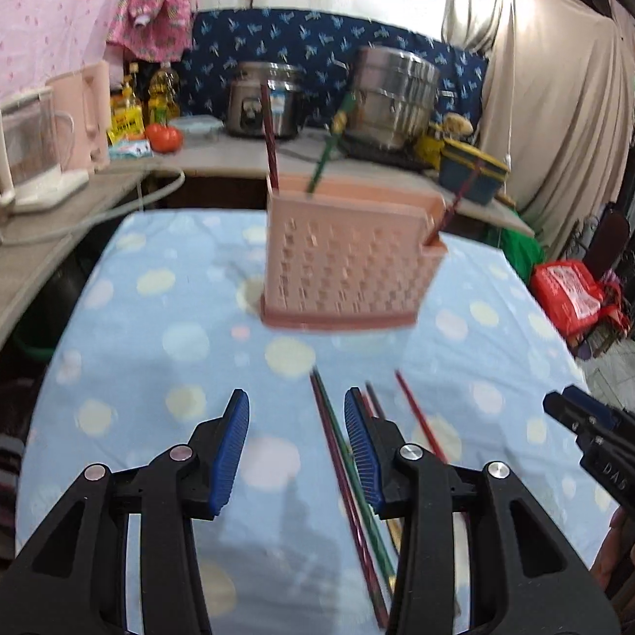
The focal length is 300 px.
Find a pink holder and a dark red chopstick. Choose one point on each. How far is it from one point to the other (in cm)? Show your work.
Pink holder: at (350, 263), depth: about 26.7 cm
Dark red chopstick: at (405, 387), depth: about 27.6 cm
Difference across the image: about 13.1 cm
Depth difference = 27.6 - 26.7 = 0.9 cm
Straight-line distance = sqrt(difference across the image^2 + depth difference^2) = sqrt(13.1^2 + 0.9^2) = 13.1 cm
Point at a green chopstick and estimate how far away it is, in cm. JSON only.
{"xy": [372, 530], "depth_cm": 17.7}
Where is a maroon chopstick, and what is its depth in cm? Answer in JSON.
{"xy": [271, 166], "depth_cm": 24.9}
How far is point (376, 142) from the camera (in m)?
0.748
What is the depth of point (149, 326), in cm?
29.3
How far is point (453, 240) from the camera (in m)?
0.540
